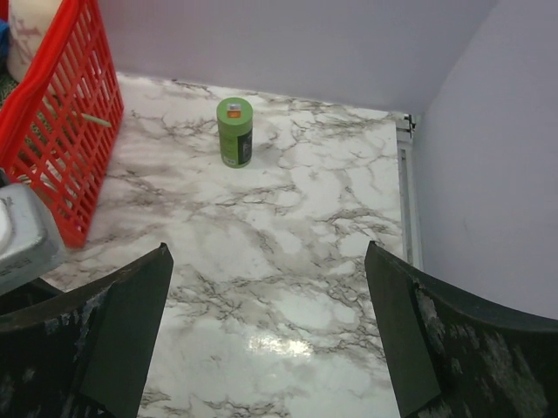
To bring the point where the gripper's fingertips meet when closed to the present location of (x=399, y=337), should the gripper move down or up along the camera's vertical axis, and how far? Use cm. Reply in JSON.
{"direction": "down", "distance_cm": 2.1}

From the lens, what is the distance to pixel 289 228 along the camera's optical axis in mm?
512

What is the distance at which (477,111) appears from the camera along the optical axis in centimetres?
45.6

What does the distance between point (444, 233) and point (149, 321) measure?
0.467m

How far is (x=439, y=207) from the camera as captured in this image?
521 mm

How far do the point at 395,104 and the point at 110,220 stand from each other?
1.702ft

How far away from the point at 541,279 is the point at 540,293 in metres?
0.013

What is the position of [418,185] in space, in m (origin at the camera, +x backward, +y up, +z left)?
(-0.602, 0.046, -0.243)

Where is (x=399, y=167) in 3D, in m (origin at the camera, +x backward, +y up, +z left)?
(-0.587, 0.074, -0.203)

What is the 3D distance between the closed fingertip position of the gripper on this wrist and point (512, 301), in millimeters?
319

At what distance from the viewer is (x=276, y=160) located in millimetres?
563

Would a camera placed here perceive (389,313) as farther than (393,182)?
No

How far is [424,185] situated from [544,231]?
0.905 ft

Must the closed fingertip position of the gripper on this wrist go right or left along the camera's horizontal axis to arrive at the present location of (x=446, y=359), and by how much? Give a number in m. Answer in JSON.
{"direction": "right", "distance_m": 0.044}

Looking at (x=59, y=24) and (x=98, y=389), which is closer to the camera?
(x=98, y=389)

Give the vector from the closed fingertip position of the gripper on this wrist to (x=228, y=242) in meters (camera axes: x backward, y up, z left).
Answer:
(-0.344, -0.026, 0.069)

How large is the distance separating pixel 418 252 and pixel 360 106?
0.287 meters

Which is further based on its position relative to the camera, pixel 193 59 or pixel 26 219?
pixel 193 59

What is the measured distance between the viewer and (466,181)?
18.14 inches

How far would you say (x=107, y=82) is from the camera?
482 mm

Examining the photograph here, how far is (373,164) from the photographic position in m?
0.577

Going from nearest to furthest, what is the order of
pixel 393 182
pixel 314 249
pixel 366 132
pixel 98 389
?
pixel 98 389
pixel 314 249
pixel 393 182
pixel 366 132

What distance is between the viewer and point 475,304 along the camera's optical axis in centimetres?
8.5

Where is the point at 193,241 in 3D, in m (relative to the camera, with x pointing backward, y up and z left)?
(-0.489, -0.044, 0.126)

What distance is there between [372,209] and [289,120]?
0.695 feet

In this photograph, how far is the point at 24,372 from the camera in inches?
2.54

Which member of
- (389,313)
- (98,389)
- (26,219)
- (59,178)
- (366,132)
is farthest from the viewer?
(366,132)
